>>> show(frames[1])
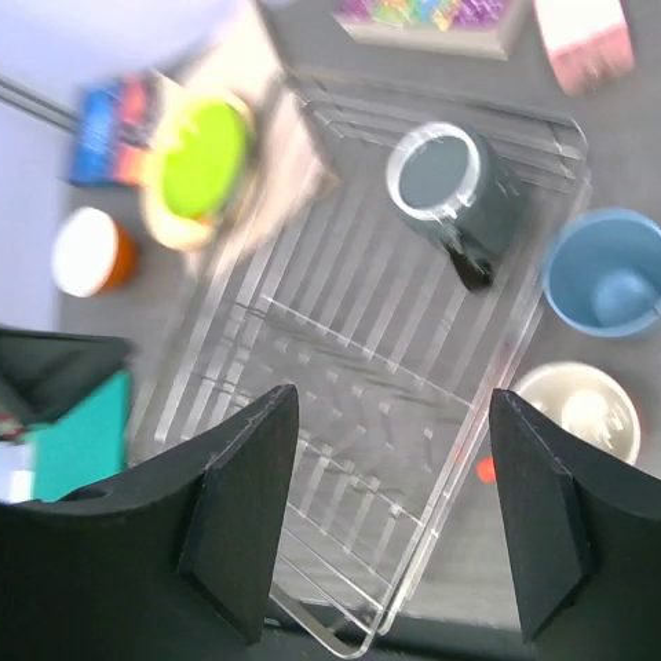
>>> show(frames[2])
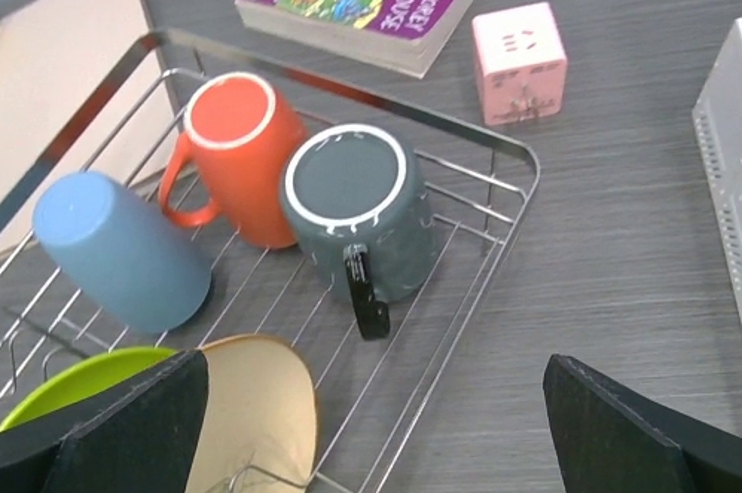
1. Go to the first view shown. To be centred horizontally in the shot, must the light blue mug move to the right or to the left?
left
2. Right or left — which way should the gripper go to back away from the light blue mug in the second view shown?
right
